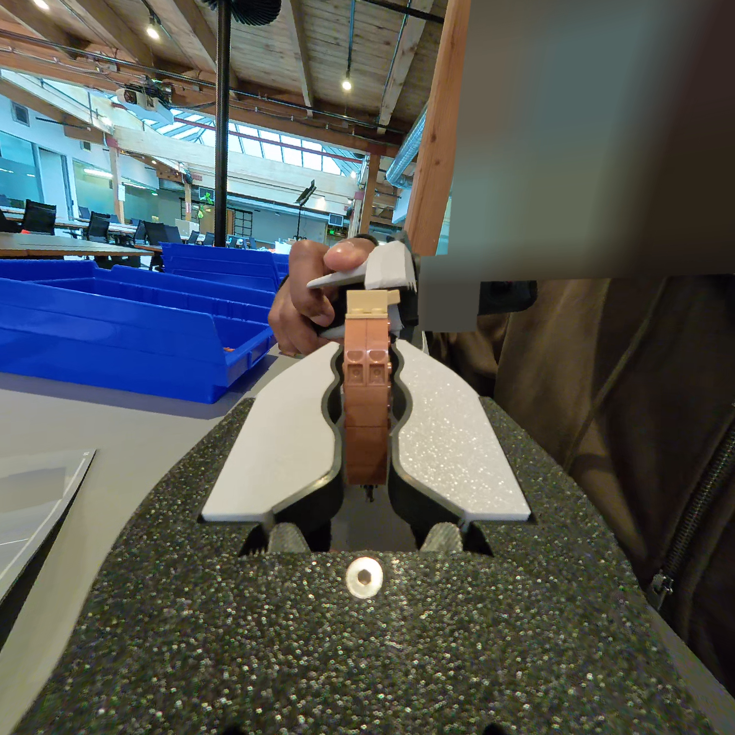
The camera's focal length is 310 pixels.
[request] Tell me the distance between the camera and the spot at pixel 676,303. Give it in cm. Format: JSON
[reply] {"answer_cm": 21.5}
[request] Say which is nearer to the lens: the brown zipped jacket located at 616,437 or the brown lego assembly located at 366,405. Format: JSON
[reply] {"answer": "brown lego assembly"}
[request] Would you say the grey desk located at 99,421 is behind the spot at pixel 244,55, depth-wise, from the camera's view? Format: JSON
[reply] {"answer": false}
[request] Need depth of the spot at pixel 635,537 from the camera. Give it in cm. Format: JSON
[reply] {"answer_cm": 21.5}
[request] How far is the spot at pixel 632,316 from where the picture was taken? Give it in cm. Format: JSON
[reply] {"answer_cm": 23.8}
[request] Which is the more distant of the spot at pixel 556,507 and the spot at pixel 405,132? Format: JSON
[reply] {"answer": "spot at pixel 405,132"}
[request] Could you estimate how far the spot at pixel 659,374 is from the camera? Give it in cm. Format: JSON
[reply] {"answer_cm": 21.6}
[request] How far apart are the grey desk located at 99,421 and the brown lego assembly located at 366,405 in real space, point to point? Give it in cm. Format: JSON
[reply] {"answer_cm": 28.8}
